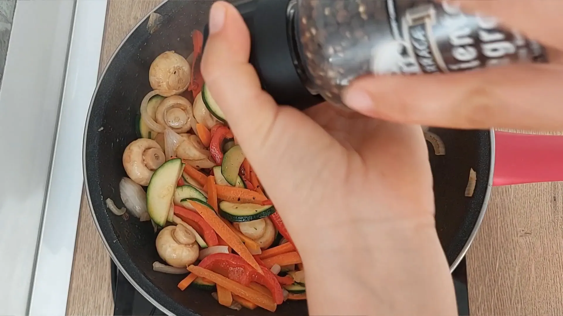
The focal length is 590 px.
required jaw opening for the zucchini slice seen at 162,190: 2 centimetres.
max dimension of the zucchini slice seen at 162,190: 5 centimetres.
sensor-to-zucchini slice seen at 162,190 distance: 42 centimetres.
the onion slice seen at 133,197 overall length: 3 centimetres.
